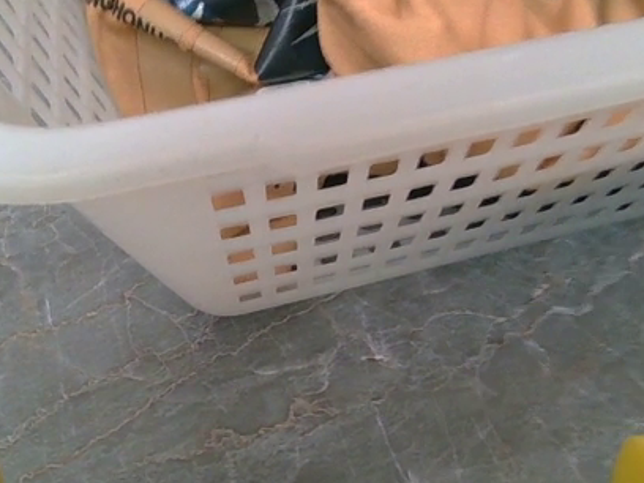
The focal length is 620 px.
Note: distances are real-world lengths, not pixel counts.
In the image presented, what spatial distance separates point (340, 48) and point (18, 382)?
13.5cm

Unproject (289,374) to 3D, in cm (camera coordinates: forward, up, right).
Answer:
(17.9, -3.9, -1.0)

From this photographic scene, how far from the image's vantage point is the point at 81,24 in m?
0.189

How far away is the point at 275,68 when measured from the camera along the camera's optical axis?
18.1 centimetres

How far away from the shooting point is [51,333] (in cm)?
19.1

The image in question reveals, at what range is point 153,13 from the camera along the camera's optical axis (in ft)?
0.598

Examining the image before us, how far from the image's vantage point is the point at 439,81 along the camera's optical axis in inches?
3.64

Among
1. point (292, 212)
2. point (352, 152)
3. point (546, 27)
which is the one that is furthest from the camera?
point (546, 27)

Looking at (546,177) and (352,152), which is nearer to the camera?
(352,152)

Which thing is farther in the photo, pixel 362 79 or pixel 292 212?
pixel 292 212

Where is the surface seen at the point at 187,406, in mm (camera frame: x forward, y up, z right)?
(174, -47, -38)

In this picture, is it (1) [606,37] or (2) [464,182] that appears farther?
(2) [464,182]

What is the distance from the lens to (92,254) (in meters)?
0.210

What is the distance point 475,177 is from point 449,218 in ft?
0.072

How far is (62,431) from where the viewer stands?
17.1 cm

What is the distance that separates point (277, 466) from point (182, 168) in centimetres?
10.3

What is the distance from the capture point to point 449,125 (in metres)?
0.092

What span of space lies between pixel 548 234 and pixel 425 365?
0.058m

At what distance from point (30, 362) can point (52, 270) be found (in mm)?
35

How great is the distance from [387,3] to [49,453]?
0.492 feet

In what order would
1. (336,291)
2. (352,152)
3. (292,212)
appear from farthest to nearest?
(336,291) > (292,212) > (352,152)

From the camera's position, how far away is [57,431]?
0.171 m

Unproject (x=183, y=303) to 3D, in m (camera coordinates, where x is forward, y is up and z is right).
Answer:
(0.196, -0.020, -0.044)
